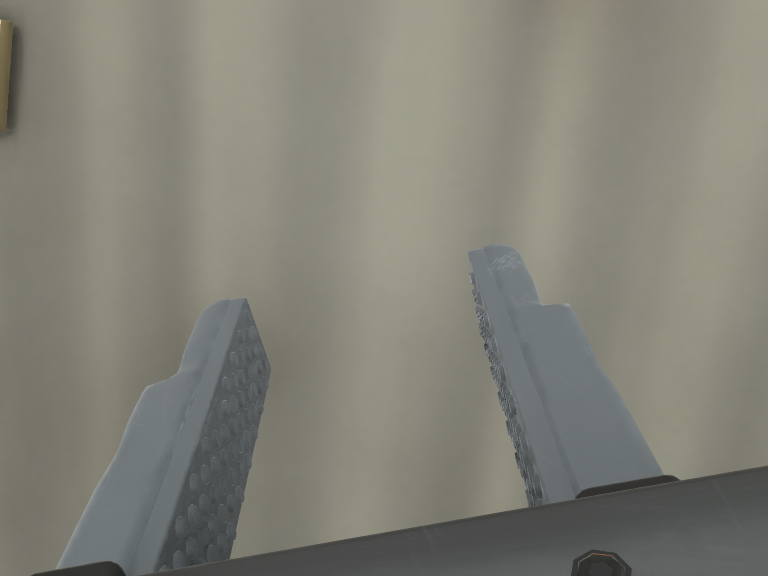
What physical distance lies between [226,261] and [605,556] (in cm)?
17.7

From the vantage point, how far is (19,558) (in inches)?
9.92

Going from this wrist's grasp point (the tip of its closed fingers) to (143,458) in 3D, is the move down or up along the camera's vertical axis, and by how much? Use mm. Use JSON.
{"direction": "down", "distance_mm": 21}

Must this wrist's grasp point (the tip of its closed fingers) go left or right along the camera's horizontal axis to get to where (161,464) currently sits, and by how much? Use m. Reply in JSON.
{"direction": "left", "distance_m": 0.029}

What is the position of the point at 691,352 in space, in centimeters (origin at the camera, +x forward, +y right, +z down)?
(22.0, 9.8, 2.1)

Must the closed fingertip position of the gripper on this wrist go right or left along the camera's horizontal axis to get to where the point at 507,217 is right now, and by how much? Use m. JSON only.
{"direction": "right", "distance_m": 0.042}

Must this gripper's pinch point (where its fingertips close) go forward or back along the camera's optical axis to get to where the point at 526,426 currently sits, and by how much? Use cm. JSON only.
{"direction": "back", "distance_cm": 5.9}

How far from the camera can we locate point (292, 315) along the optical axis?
0.728ft

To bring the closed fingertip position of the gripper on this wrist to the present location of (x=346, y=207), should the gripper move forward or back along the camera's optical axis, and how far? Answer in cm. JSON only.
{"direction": "forward", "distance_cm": 5.9}

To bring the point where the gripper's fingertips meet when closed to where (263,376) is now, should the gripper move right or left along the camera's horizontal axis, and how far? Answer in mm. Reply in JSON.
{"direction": "left", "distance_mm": 22}

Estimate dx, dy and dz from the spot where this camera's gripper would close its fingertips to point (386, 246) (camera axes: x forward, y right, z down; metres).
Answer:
(0.062, 0.005, -0.018)

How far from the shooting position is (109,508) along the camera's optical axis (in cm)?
9.6

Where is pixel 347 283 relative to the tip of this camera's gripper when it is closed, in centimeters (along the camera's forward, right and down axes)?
(6.6, -0.7, -0.7)

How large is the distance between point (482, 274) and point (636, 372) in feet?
0.368

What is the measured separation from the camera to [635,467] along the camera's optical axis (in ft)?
0.269

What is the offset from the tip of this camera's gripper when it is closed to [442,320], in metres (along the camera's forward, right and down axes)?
(0.068, 0.023, 0.005)

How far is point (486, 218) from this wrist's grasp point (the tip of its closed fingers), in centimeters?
7.3

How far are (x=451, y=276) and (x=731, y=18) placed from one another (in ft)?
0.352

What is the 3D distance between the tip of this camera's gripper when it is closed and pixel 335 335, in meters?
0.072

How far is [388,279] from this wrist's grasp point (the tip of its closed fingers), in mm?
66
